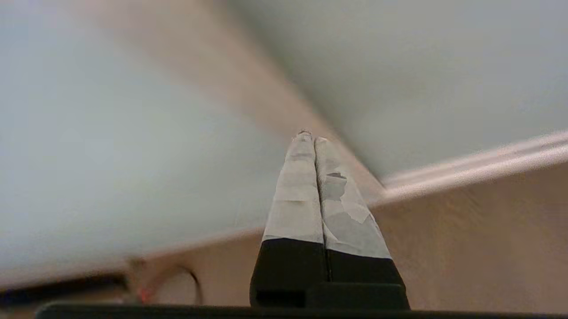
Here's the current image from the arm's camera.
In this picture, how far from the camera is point x=500, y=297? [centimetres] Digits only.
Answer: 63.7
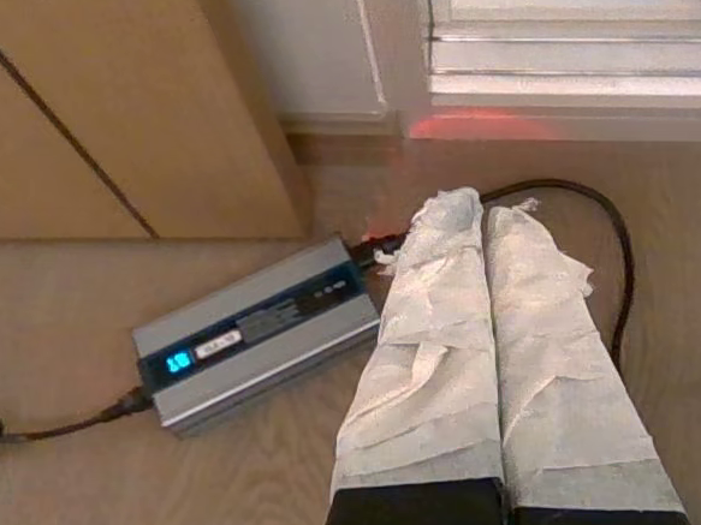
In this picture, how far from the camera is point x=230, y=139? [centimetres] Digits only.
Answer: 63.9
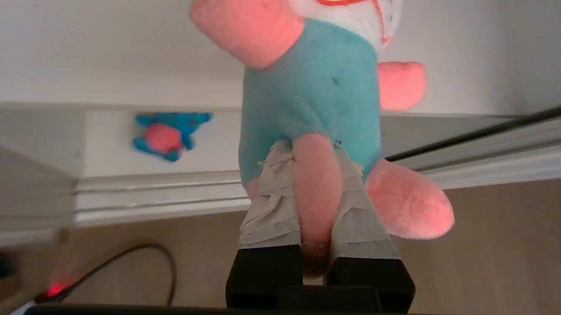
In this picture, how far from the camera is point x=140, y=191? [centimetres] Digits only.
Answer: 71.0
